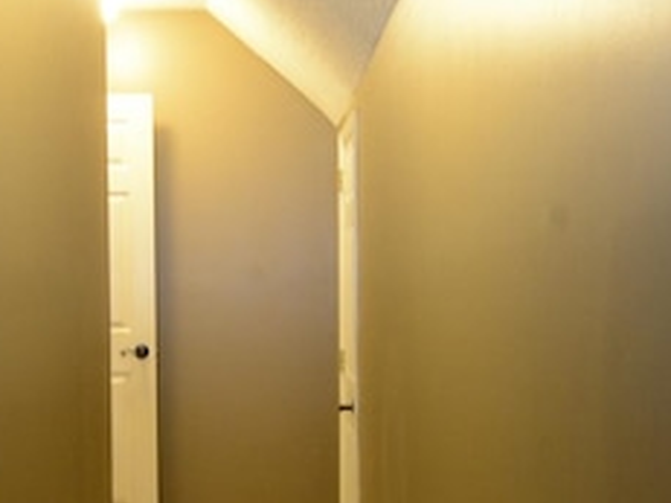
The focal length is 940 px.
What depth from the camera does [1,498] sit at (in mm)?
1794

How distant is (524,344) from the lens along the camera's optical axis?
1428 millimetres

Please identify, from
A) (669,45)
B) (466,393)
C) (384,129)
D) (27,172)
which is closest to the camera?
(669,45)

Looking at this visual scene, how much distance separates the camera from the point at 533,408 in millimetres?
1379

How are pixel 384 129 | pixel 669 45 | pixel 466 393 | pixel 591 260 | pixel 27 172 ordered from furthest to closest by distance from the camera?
pixel 384 129, pixel 27 172, pixel 466 393, pixel 591 260, pixel 669 45

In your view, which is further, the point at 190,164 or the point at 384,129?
the point at 190,164

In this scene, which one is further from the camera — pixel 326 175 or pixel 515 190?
pixel 326 175

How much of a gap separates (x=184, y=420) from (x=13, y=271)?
2475 mm

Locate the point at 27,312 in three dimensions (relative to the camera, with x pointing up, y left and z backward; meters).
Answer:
(-0.14, 0.70, -2.07)

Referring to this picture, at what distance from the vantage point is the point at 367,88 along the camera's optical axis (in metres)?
3.20

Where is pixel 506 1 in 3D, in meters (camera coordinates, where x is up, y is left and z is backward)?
(0.38, -0.26, -1.53)

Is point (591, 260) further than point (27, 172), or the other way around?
point (27, 172)

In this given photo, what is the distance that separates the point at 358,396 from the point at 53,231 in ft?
4.72

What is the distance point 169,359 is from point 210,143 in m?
1.02

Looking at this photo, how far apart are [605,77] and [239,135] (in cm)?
338

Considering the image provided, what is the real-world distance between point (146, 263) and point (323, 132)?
40.5 inches

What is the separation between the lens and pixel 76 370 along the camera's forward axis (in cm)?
264

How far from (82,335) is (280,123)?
196 centimetres

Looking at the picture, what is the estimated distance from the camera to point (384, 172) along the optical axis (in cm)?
285

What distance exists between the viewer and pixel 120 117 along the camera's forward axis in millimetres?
4112

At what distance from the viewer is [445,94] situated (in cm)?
199

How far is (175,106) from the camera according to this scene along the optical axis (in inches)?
173

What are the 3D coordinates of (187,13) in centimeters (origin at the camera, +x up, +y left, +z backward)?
(109, 70, -442)
